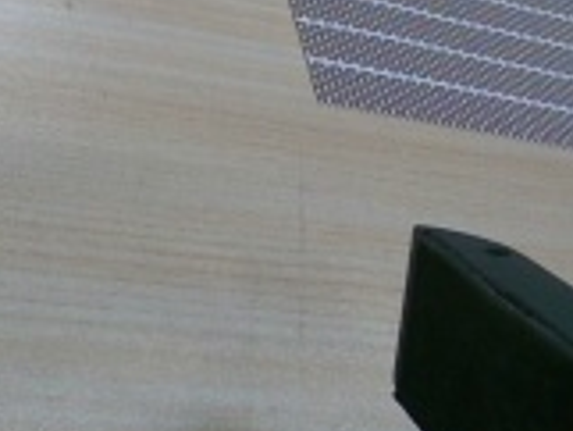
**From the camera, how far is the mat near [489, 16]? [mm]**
222 millimetres

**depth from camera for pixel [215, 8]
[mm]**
174 millimetres

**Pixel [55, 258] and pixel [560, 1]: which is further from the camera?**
pixel [560, 1]

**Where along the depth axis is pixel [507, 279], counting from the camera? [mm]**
88 millimetres

